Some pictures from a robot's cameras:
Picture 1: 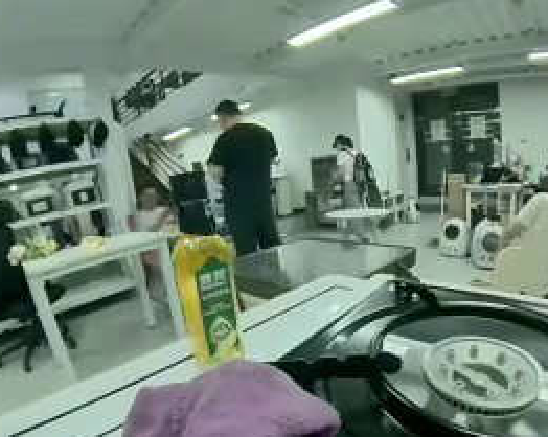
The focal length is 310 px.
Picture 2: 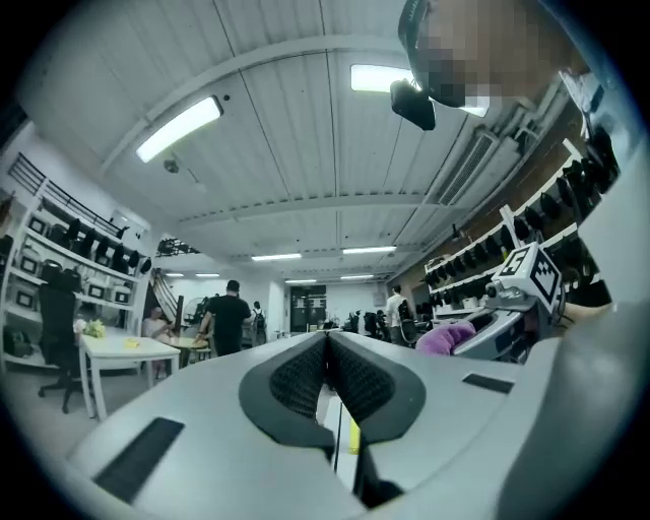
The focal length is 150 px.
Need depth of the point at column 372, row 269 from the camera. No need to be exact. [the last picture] That's 4.9 m.
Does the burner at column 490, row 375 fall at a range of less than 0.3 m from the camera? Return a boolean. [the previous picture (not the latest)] True
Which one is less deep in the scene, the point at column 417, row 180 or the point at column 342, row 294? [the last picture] It's the point at column 417, row 180.
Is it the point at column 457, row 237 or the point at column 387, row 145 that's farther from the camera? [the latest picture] The point at column 457, row 237 is further away.
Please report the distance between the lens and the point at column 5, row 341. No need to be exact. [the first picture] Approximately 2.2 m.
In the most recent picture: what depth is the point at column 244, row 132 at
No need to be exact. I'd estimate 1.3 m.
